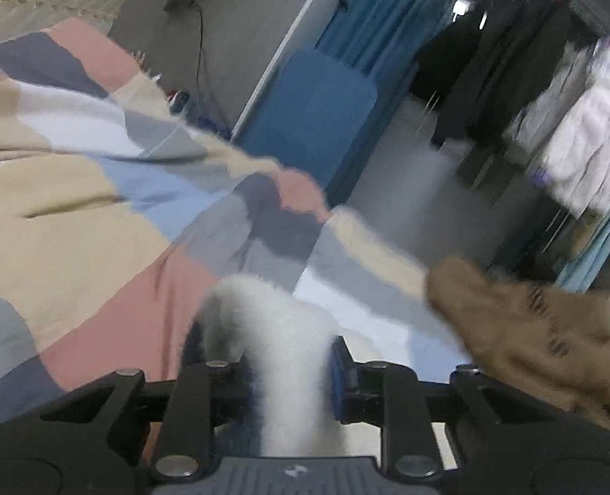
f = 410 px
The point at column 600, row 257 sits 1.480 m from the camera.
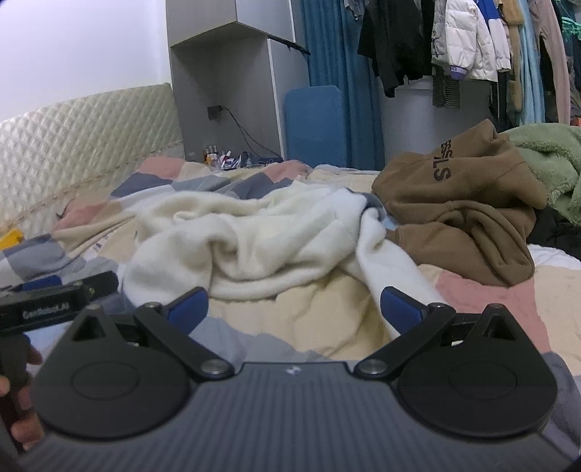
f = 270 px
The point at column 100, row 294 sits 0.159 m from the camera.
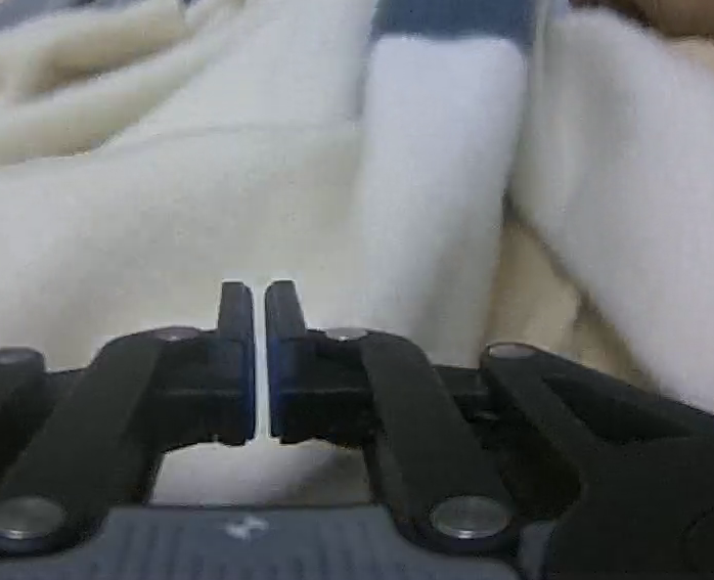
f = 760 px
The point at column 441, row 398 sits 0.085 m from the camera.
